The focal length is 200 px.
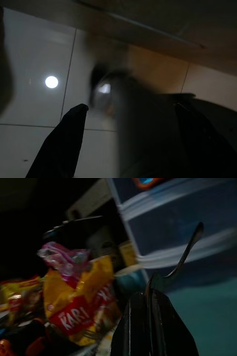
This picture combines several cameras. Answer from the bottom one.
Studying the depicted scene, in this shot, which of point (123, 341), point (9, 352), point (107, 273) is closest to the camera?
point (123, 341)

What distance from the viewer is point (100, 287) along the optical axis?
0.43 metres

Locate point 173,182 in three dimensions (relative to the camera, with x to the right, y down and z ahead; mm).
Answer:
(96, -147, 339)

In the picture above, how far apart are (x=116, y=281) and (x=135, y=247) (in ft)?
0.30

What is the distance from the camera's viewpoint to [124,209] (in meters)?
0.41

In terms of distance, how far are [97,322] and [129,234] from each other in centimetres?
19.7

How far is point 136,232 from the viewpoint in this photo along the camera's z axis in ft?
1.38

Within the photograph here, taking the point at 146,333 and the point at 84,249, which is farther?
the point at 84,249

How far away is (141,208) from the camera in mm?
388

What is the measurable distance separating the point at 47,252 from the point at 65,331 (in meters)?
0.17

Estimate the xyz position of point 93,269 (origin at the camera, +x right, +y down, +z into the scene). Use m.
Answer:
(-0.055, 0.005, 0.435)

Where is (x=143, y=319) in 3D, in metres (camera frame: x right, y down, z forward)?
(0.010, 0.021, 0.079)

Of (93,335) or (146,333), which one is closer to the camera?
(146,333)

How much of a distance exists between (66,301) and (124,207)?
0.23m

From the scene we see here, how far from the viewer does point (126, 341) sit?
7.0 centimetres

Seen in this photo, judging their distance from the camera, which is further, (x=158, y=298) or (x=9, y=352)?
(x=9, y=352)

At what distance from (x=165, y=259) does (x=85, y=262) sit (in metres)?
0.18

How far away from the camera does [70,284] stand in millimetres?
430

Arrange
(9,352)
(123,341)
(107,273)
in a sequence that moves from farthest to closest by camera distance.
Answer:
1. (107,273)
2. (9,352)
3. (123,341)

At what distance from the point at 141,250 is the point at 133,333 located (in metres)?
0.37

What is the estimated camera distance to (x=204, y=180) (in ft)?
1.10

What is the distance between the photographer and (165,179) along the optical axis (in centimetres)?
34.2

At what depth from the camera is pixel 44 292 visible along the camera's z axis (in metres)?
0.45
